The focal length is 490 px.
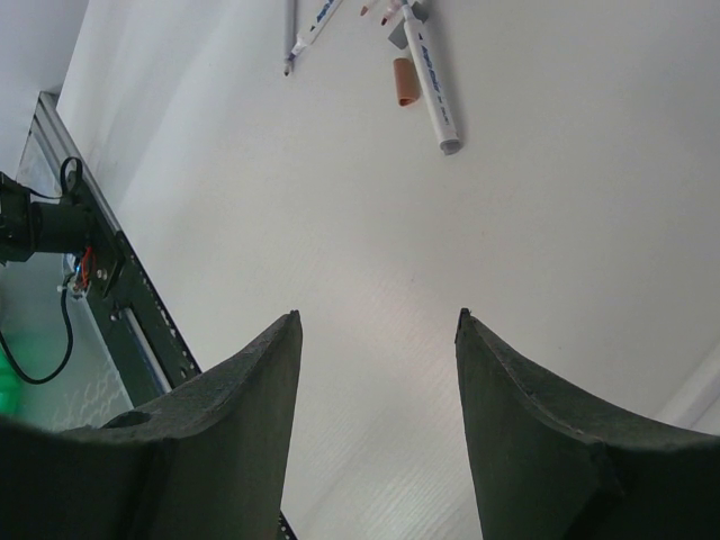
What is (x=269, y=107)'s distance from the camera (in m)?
0.429

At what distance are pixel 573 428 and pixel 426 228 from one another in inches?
10.16

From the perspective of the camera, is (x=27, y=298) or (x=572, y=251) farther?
(x=27, y=298)

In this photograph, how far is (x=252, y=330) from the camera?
0.436 meters

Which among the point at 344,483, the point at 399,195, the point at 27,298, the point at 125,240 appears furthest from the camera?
the point at 27,298

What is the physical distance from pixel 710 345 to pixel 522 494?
0.195 m

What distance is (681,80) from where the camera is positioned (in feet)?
0.749

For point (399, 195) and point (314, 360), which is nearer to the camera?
point (399, 195)

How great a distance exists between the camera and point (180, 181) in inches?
20.39

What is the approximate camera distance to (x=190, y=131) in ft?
1.673

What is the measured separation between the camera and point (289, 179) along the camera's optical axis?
40.9 cm

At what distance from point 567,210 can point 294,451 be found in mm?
281

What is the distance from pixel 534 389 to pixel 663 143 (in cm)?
20.5

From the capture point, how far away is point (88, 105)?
67.9 cm

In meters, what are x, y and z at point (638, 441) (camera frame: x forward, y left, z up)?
(0.057, -0.034, -0.021)

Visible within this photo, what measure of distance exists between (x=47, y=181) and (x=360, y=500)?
0.696 metres

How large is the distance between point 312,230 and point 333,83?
11.5 cm

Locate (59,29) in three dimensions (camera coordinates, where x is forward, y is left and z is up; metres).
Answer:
(0.750, 0.454, 0.363)

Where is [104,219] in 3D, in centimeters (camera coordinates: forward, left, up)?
(61.8, 31.8, 6.2)

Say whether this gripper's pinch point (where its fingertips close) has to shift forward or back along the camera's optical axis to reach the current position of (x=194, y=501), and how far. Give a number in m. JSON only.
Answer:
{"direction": "back", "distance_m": 0.084}

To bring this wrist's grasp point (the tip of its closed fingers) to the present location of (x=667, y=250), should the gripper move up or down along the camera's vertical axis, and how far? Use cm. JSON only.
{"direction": "up", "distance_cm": 2.7}

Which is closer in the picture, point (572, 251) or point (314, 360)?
point (572, 251)

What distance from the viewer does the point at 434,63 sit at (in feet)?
1.048

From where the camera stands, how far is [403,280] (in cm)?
33.2

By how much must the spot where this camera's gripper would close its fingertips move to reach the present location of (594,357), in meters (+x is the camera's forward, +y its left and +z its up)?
(0.102, -0.119, -0.029)

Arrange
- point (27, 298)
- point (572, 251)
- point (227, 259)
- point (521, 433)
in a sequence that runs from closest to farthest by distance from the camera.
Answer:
point (521, 433), point (572, 251), point (227, 259), point (27, 298)

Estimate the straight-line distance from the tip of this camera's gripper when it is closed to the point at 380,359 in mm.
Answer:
199
